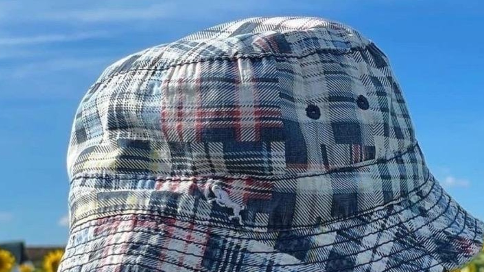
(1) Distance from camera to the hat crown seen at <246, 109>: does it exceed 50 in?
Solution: No
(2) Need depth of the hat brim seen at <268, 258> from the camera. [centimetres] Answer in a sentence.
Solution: In this image, the depth of the hat brim seen at <268, 258> is roughly 80.7 cm.
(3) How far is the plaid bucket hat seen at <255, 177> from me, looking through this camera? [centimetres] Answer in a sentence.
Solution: The distance between the lens and the plaid bucket hat seen at <255, 177> is 81.1 cm.
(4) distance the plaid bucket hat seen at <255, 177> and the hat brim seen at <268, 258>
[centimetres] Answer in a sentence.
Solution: Taking depth into account, the plaid bucket hat seen at <255, 177> and the hat brim seen at <268, 258> are 5.1 cm apart.
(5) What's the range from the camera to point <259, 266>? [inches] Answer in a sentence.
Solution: Point <259, 266> has a depth from the camera of 31.6 in.
